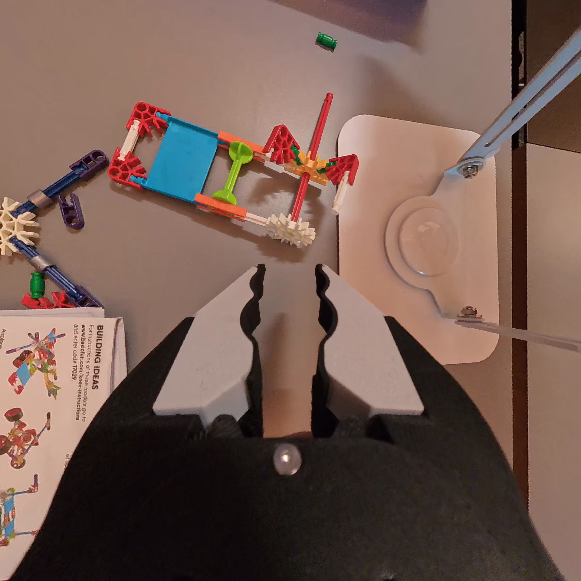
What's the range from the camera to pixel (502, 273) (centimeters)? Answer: 25.0 centimeters.
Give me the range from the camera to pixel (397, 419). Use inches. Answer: 2.4 inches.
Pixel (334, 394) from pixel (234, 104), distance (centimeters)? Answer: 22.9 centimeters.
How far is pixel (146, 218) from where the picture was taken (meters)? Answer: 0.183 meters.
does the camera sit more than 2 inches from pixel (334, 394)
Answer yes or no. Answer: Yes.
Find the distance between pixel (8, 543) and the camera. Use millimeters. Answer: 141 millimeters.
